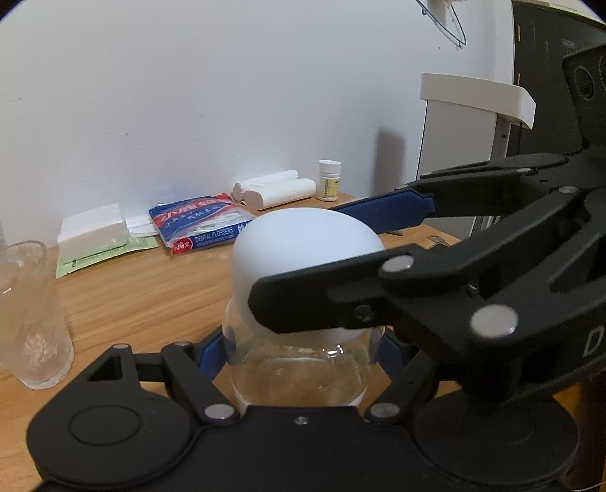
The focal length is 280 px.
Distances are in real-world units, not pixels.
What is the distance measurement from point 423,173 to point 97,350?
24.45 inches

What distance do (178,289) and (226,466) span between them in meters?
0.217

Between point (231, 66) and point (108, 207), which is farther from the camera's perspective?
point (231, 66)

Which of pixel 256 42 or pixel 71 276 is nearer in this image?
pixel 71 276

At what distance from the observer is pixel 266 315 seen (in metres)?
0.081

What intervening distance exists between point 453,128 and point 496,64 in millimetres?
1263

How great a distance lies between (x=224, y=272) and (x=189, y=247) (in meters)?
0.061

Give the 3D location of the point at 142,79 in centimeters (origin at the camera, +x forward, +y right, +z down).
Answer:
(27.7, -21.7, -24.3)

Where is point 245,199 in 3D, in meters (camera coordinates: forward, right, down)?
(0.433, -0.091, -0.095)

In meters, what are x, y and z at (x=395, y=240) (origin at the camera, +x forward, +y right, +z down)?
(0.358, 0.120, -0.025)

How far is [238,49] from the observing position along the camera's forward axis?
342 mm

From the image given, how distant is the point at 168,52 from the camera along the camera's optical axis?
0.280 m

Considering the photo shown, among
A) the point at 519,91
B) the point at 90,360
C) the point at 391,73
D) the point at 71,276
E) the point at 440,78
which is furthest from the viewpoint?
the point at 391,73

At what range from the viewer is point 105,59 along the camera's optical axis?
0.742 ft

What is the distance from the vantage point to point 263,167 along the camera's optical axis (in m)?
0.475

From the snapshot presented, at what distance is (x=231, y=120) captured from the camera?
397mm

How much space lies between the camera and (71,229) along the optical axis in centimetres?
25.1

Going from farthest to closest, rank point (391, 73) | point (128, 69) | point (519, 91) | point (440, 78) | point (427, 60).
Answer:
point (427, 60) → point (391, 73) → point (440, 78) → point (519, 91) → point (128, 69)

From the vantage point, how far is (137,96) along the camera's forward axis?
285 mm

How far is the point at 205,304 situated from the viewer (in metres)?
0.221

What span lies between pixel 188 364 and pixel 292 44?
518 millimetres

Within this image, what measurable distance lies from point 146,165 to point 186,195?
0.271 ft
